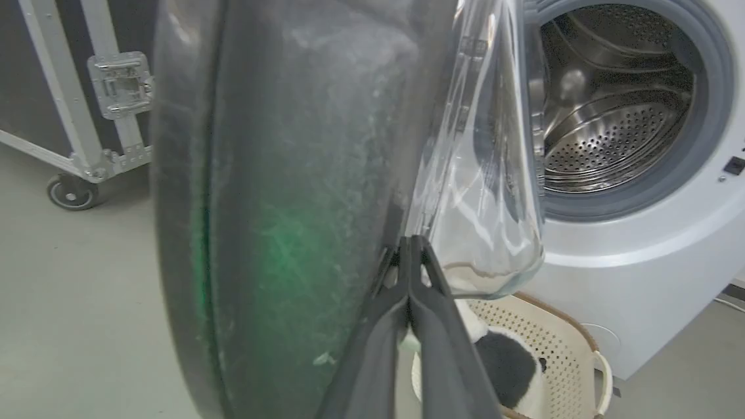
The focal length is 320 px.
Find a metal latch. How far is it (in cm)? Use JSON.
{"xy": [121, 78], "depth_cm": 65.6}
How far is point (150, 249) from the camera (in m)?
0.746
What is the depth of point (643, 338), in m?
0.571
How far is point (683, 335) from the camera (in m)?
0.812
